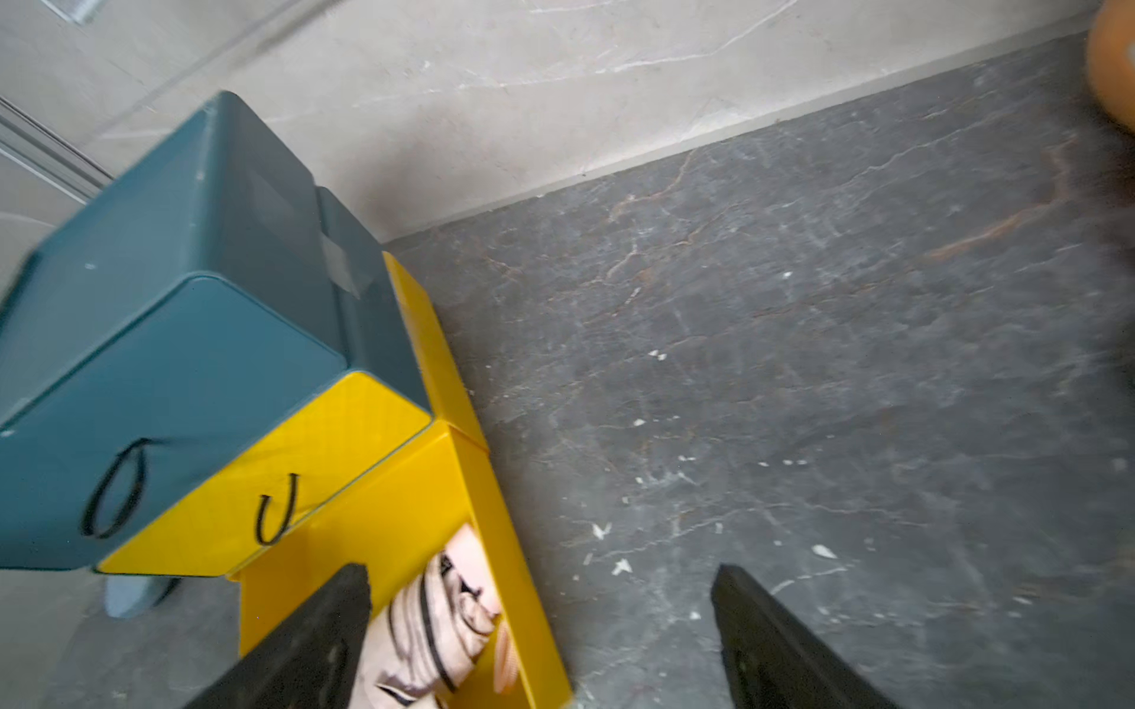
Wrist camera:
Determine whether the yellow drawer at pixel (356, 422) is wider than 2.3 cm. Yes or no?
yes
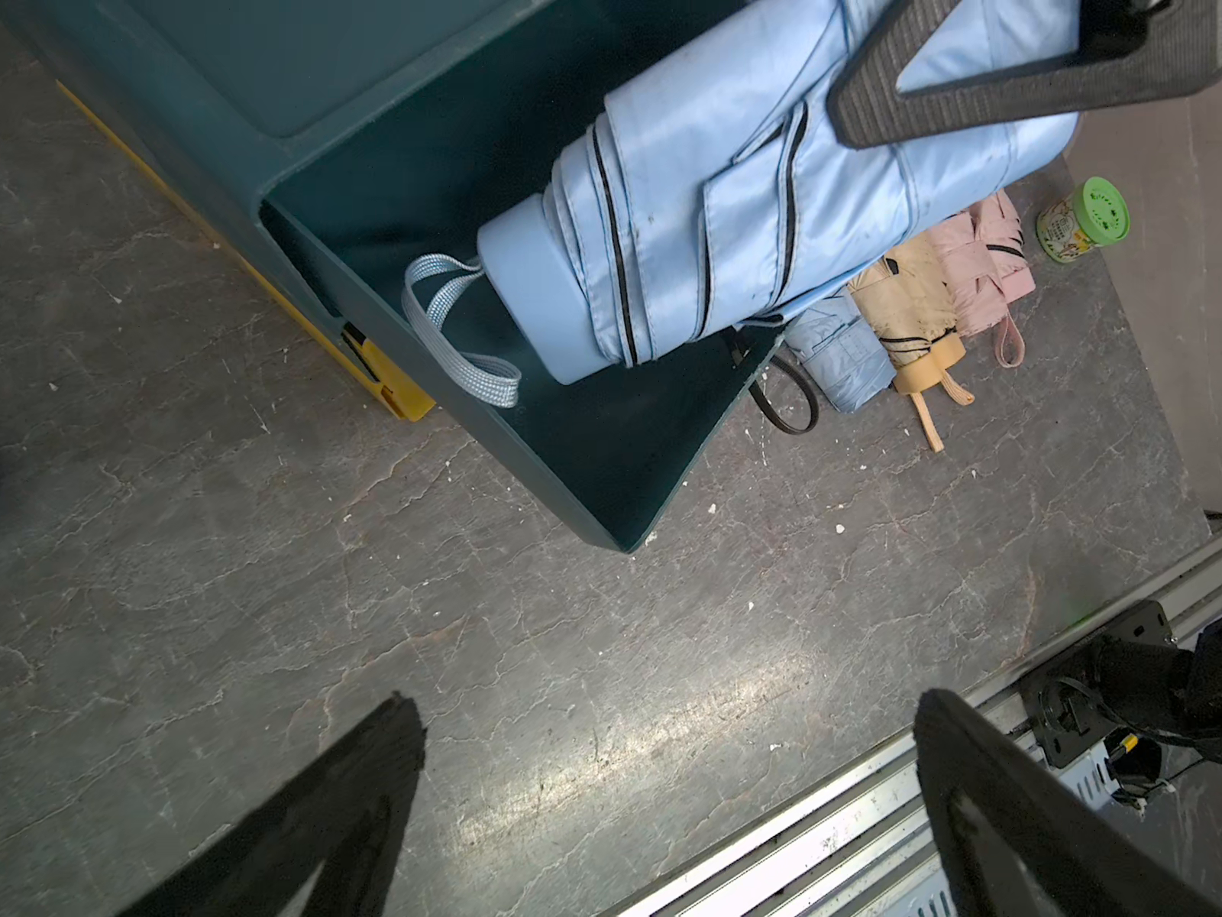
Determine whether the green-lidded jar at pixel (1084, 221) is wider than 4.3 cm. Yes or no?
yes
